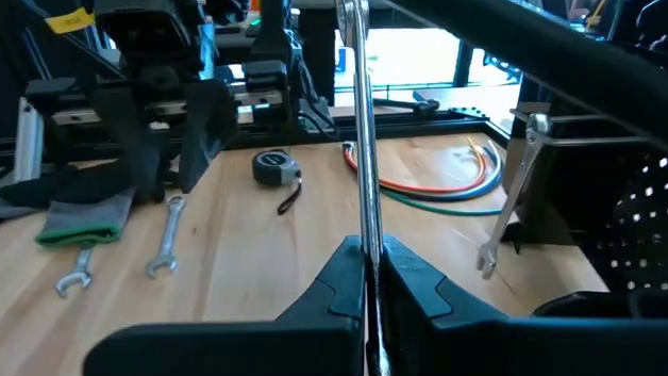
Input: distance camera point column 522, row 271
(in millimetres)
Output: ~344 millimetres
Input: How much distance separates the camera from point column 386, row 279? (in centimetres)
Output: ~8.2 centimetres
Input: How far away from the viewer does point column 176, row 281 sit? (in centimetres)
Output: ~34.1 centimetres
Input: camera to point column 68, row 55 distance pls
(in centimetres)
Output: ~50.2 centimetres
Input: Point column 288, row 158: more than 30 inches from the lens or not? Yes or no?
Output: No
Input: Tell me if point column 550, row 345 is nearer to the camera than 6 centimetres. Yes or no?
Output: Yes
